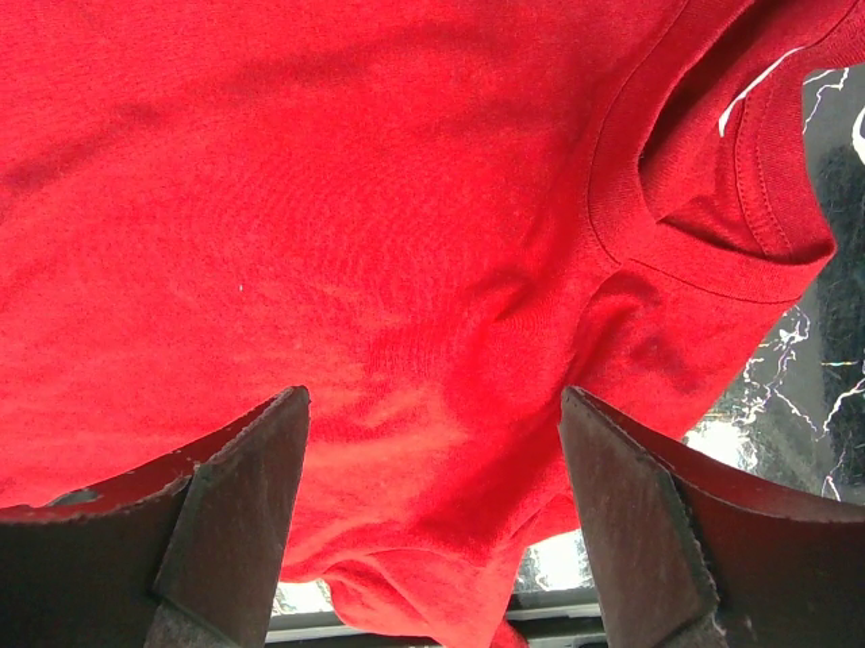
- end effector tip to the red cloth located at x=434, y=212 distance: 9.9cm
